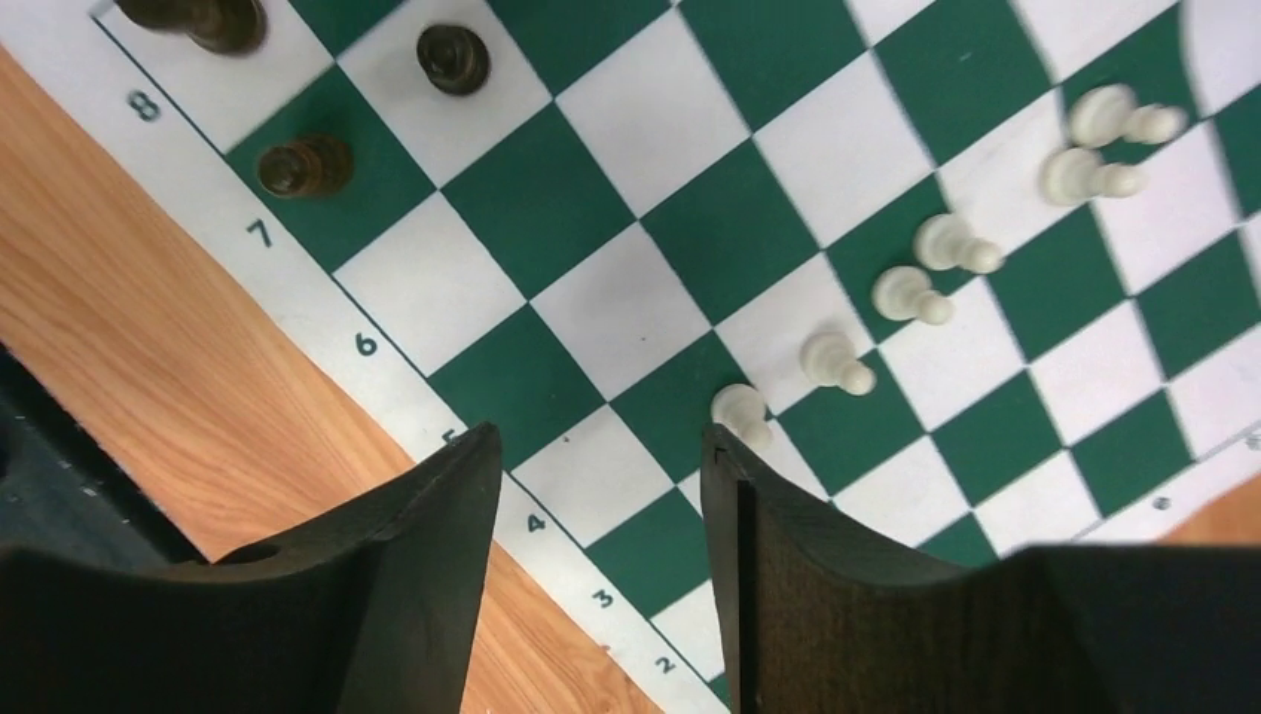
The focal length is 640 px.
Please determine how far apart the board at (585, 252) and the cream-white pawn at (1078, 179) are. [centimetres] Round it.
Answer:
The distance is about 14 cm.
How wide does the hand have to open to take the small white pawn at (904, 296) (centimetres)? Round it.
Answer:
About 2 cm, judging by the image.
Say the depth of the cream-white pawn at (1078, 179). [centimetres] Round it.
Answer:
About 18 cm from the camera.
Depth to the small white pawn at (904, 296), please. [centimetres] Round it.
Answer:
18 cm.
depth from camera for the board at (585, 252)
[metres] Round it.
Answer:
The depth is 0.17 m.
